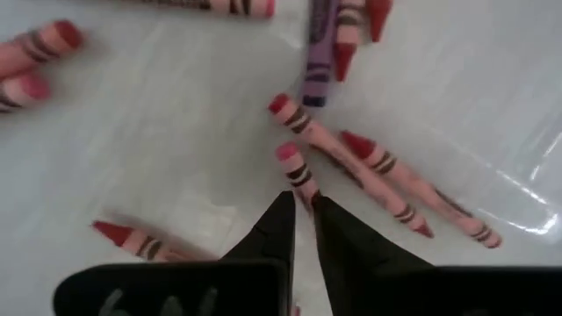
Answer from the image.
Input: The pink crayon at (297, 172): nearer than 0.034 metres to the end effector's fingertips? Return a boolean.
Output: True
